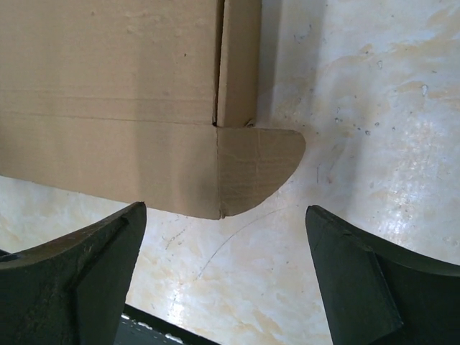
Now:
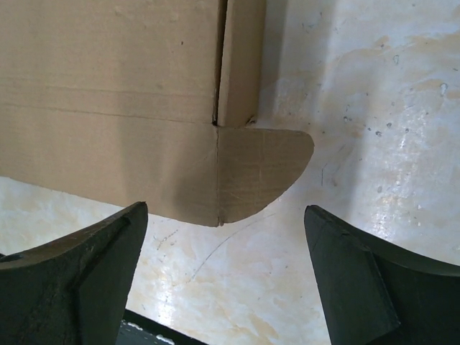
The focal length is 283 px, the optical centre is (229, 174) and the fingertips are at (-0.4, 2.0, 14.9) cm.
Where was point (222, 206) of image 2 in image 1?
[223, 200]
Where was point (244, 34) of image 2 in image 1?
[240, 46]
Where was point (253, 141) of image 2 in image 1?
[249, 140]
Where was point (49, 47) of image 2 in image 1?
[70, 63]
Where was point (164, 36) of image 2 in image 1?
[169, 49]
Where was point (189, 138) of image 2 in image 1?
[192, 138]
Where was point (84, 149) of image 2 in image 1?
[99, 151]
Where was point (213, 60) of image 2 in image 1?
[212, 68]
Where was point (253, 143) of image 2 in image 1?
[249, 141]
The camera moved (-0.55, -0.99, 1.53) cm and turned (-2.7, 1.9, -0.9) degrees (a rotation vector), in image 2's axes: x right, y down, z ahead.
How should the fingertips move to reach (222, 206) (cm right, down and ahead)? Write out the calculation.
Match in image 1: (223, 200)
Lens distortion: small
Corrected for the turn = (223, 200) rotated by (2.7, -1.9, 0.9) degrees = (213, 186)
Parallax in y = 186 - 206 = -20 px
Pixels from centre = 186 - 174 = 12 px
Depth = (focal length · move down - pixels from centre · move ahead) / parallax = (283 · (-0.99) - 12 · 1.53) / (-20) = (-280.17 - 18.36) / (-20) = -298.53 / (-20) = 14.9 cm
Right of the camera = (x - centre x) · depth / focal length = (222 - 229) · 14.9 / 283 = -0.4 cm
Down from the camera = (y - centre y) · depth / focal length = (206 - 174) · 14.9 / 283 = 1.7 cm
Offset = (right, down, depth) - fingertips = (-0.4, 1.7, 14.9) - (-0.4, 2.0, 14.9) = (0.0, -0.3, 0.0) cm
Between the fingers? yes
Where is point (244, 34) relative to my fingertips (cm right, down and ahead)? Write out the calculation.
Match in image 1: (240, 46)
Lens distortion: small
Corrected for the turn = (240, 46) rotated by (2.7, -1.9, 0.9) degrees = (233, 30)
Parallax in x = 233 - 244 = -11 px
Pixels from centre = 233 - 229 = 4 px
Depth = (focal length · move right - pixels from centre · move ahead) / parallax = (283 · (-0.55) - 4 · 1.53) / (-11) = (-155.65 - 6.12) / (-11) = -161.77 / (-11) = 14.7 cm
Right of the camera = (x - centre x) · depth / focal length = (244 - 229) · 14.7 / 283 = 0.8 cm
Down from the camera = (y - centre y) · depth / focal length = (34 - 174) · 14.7 / 283 = -7.3 cm
Offset = (right, down, depth) - fingertips = (0.8, -7.3, 14.7) - (-0.4, 2.0, 14.9) = (1.2, -9.3, -0.2) cm
Between the fingers? no
